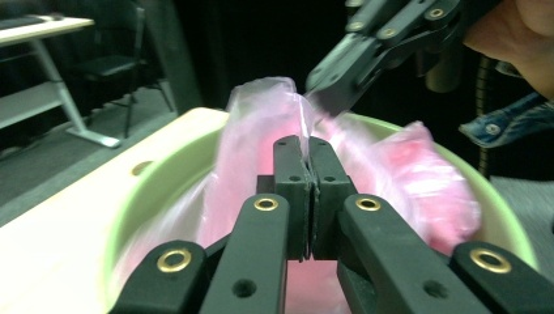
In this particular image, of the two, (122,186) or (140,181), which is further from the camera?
(122,186)

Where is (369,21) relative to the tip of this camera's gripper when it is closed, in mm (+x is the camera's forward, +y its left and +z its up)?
(34, -38, 78)

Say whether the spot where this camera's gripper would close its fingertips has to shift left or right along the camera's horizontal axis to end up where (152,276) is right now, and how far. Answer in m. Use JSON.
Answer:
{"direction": "left", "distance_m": 0.033}

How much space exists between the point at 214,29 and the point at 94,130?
1.237 meters

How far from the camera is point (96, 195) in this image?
0.469 m

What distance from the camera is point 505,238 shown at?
0.456ft

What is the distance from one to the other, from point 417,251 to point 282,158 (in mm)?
52

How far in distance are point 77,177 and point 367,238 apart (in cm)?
187.6

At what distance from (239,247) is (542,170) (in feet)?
5.320

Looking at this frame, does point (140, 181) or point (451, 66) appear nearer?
point (140, 181)

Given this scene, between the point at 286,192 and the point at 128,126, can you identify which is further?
the point at 128,126

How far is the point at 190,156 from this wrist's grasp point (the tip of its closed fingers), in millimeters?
130

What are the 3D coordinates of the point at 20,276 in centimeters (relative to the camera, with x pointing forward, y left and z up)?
(35.2, 32.0, -14.8)

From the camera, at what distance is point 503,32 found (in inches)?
7.26

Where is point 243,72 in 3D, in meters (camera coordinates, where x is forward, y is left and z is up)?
(1.342, 0.158, 0.401)

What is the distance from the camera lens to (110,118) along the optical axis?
6.830 feet

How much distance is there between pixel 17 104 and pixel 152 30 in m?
0.963

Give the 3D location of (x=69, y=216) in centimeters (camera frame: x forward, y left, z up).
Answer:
(43.3, 31.9, -9.1)

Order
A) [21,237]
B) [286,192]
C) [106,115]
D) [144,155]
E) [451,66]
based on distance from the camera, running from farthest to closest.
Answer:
[106,115] → [144,155] → [21,237] → [451,66] → [286,192]

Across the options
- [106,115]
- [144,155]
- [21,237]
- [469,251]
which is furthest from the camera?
[106,115]

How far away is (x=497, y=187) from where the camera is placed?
4.423 ft

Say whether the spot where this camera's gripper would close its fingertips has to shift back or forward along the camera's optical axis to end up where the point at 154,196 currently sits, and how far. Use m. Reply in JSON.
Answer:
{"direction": "forward", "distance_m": 0.076}

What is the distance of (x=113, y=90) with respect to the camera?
214.9 centimetres

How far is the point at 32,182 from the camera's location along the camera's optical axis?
154.1cm

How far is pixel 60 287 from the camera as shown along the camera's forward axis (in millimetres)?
337

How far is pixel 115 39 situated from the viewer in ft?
6.700

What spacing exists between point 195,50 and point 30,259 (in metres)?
1.286
